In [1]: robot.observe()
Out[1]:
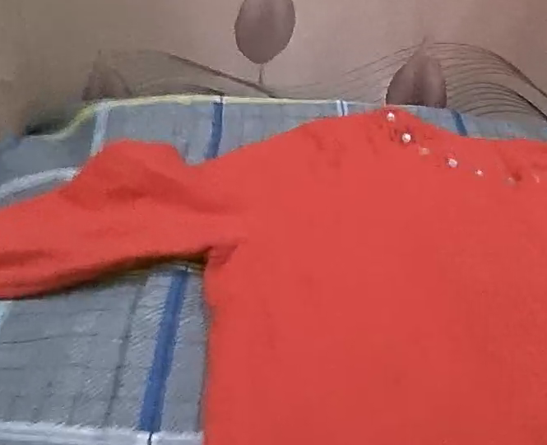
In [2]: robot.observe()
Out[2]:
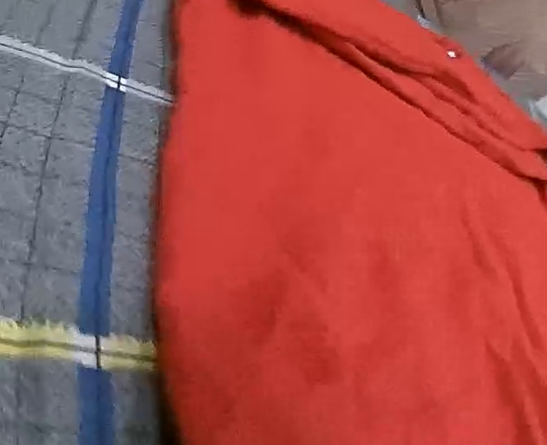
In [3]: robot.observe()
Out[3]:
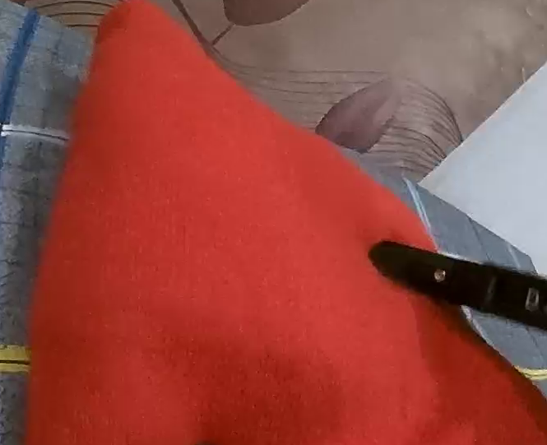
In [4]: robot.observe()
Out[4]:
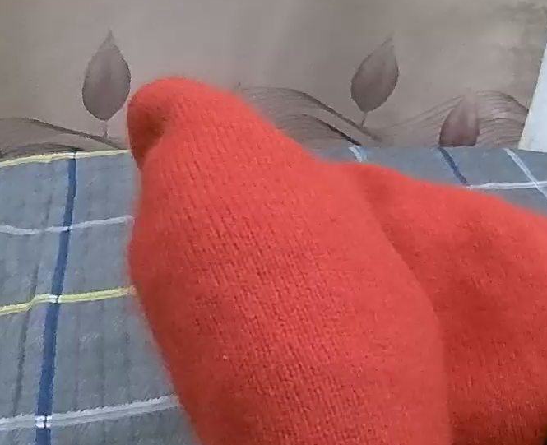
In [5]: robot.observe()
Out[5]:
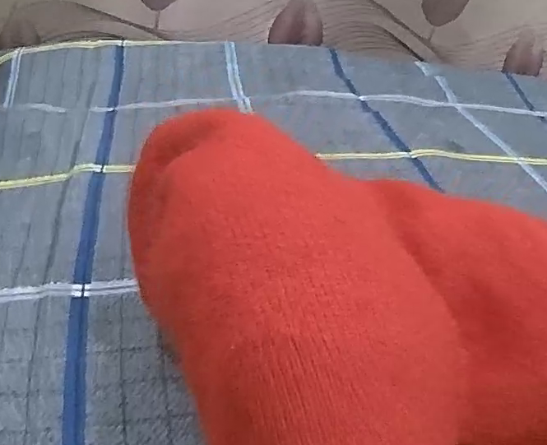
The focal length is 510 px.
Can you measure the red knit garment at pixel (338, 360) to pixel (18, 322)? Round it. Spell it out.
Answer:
Seven inches
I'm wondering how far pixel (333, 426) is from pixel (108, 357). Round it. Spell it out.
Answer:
Six inches
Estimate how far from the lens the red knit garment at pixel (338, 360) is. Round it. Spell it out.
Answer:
Three inches
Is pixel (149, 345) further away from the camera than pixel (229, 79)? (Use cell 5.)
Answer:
No
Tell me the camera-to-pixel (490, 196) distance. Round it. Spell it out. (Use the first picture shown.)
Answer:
Fourteen inches
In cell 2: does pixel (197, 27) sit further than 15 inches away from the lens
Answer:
No
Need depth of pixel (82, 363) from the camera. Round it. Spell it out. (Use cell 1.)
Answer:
Ten inches
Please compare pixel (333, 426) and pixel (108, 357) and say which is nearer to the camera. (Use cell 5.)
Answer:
Pixel (333, 426)
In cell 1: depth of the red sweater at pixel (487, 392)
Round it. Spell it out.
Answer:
Nine inches
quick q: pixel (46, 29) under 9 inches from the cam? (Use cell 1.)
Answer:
No
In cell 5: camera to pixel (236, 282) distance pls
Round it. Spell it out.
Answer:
Three inches
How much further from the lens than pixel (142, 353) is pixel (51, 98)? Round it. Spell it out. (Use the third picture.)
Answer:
Four inches
